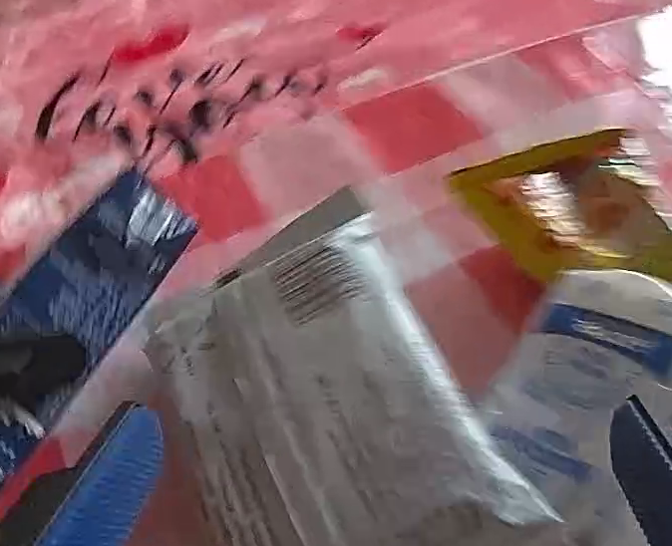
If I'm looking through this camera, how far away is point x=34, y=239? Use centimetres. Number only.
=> 39.8
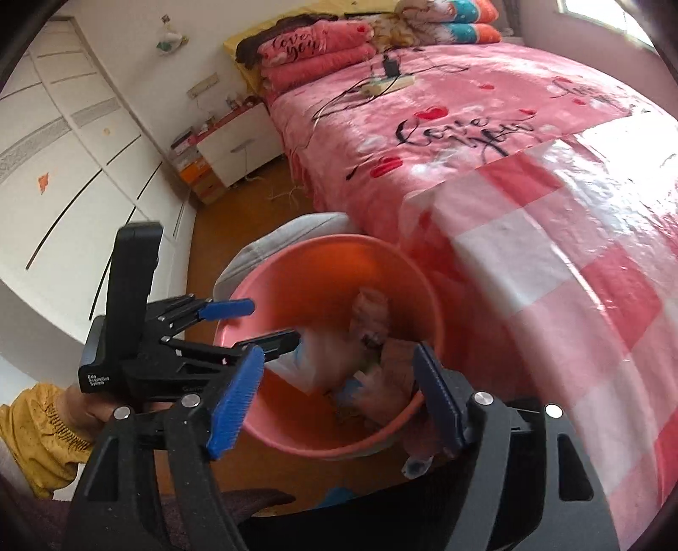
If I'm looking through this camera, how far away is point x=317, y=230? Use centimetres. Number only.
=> 36.7
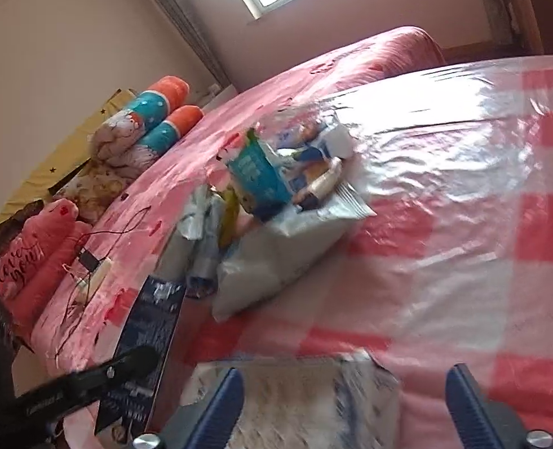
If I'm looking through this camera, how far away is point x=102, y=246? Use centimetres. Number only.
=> 132.9
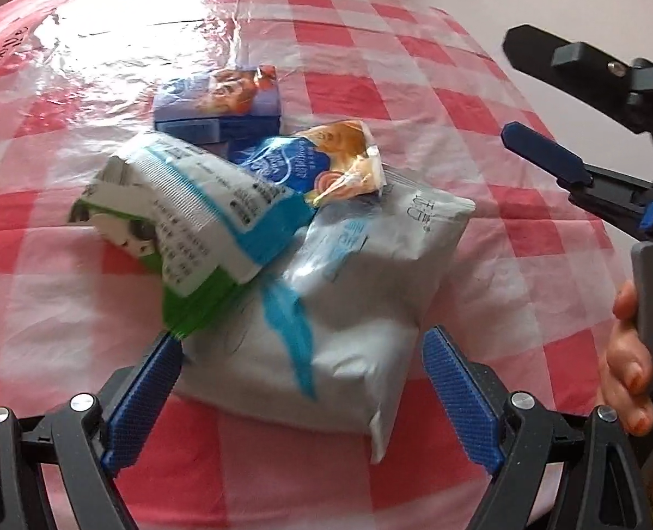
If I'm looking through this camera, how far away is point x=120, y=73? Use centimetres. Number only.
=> 19.7
